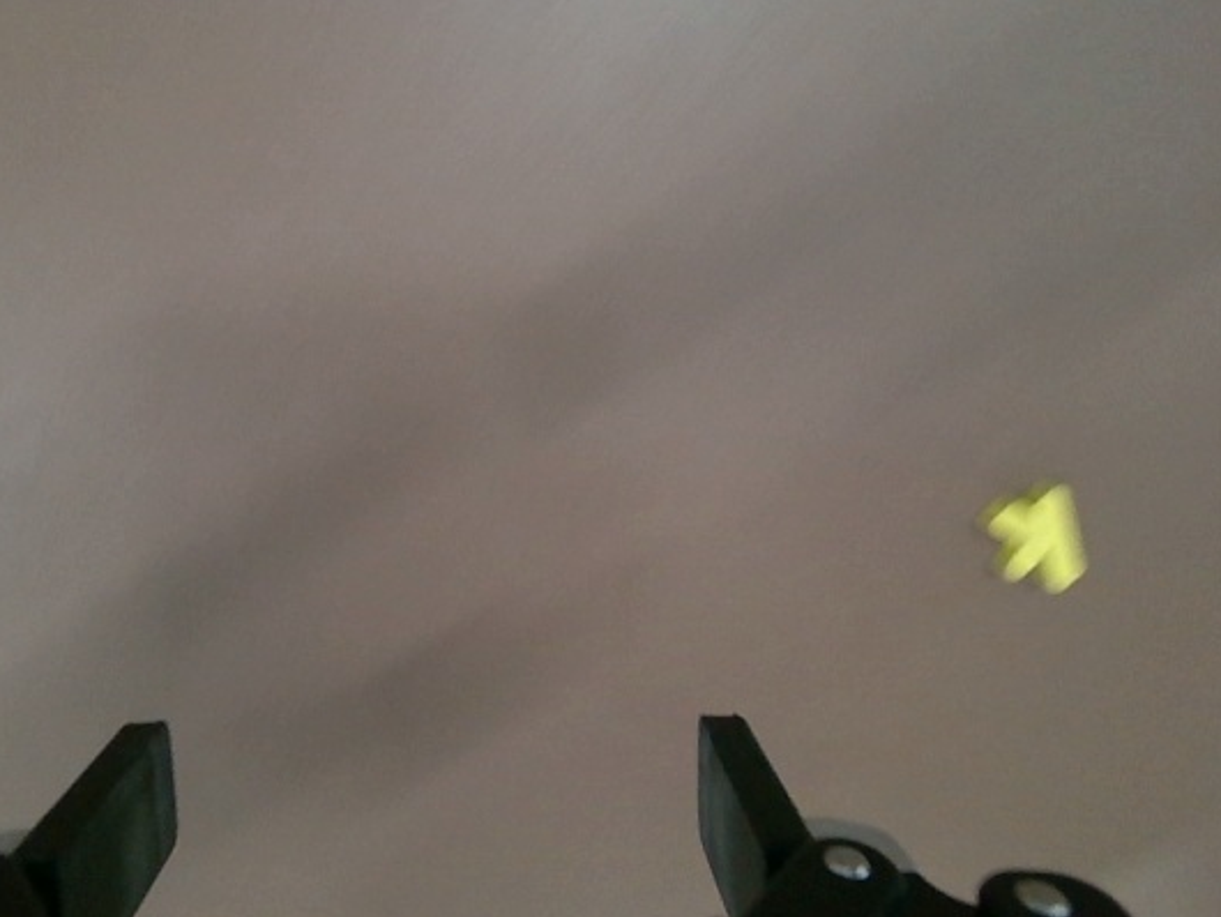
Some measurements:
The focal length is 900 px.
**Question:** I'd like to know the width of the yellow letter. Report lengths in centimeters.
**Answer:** 2.9

